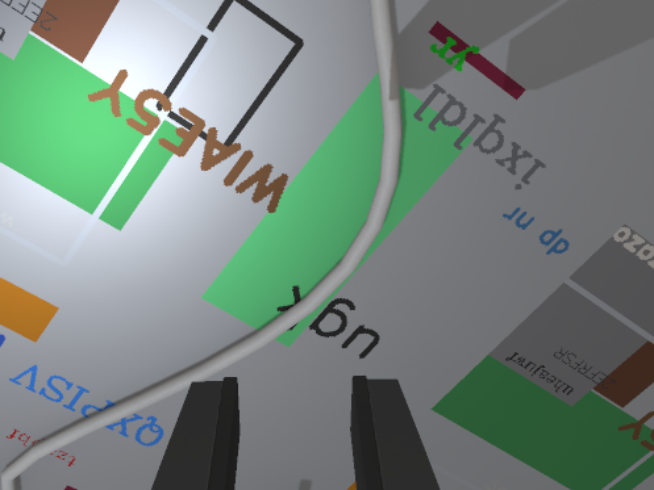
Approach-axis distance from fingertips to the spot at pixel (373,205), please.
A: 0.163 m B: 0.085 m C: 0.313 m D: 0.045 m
B
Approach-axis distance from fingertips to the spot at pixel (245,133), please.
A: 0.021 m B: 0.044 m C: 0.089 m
C
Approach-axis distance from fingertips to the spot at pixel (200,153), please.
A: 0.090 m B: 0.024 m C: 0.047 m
A
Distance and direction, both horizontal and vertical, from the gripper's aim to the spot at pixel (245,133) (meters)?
0.013 m to the left, 0.015 m up
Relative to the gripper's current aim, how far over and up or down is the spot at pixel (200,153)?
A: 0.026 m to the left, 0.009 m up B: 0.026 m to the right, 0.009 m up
A
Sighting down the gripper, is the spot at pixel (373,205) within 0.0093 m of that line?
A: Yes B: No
B
